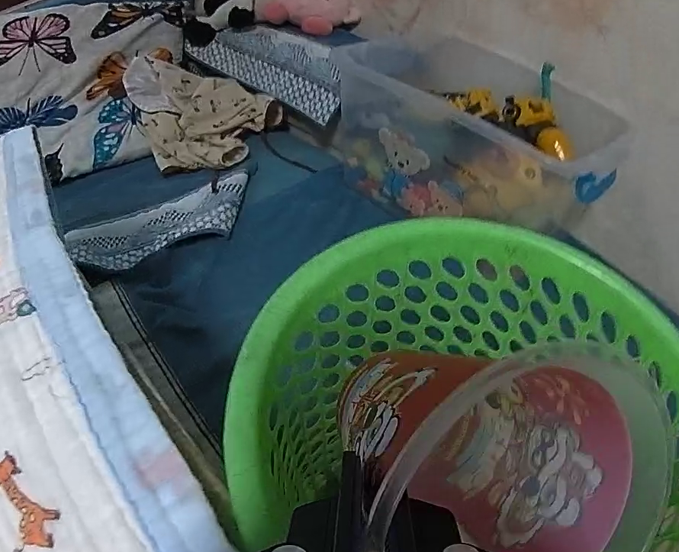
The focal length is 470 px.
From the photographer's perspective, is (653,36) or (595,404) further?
(653,36)

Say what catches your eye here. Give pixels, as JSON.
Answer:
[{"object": "green mesh basket", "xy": [443, 230]}, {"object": "red printed paper cup", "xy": [519, 463]}]

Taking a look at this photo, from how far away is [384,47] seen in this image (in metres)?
0.768

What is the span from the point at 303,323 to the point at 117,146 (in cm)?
82.2

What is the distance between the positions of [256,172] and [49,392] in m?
0.720

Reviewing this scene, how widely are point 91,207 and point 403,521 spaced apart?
86.2 cm

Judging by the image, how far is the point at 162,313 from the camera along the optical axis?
605mm

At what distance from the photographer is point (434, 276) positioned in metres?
0.294

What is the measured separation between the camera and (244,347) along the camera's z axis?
20.1 centimetres

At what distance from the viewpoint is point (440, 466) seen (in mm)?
128

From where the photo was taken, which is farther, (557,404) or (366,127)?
(366,127)

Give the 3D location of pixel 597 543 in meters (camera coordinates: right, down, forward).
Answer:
(0.082, 0.082, 0.114)

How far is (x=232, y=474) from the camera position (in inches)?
6.28

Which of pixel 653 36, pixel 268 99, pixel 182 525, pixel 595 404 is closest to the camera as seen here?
pixel 595 404

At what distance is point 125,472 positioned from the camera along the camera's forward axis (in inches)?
6.46

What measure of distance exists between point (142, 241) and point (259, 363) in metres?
0.590

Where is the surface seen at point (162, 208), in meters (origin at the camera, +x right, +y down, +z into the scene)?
(-0.303, -0.124, 0.768)

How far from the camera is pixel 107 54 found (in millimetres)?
887
